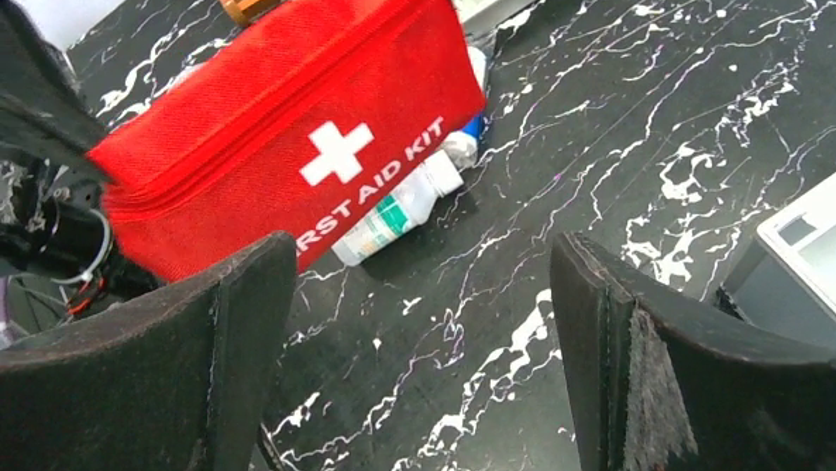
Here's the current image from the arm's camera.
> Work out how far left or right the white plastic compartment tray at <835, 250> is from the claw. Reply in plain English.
Maybe 236 mm to the right.
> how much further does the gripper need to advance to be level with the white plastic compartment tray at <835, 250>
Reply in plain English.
88 mm along the approach axis.
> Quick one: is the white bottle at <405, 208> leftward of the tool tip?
Yes
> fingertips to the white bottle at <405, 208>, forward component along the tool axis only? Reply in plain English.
139 mm ahead.
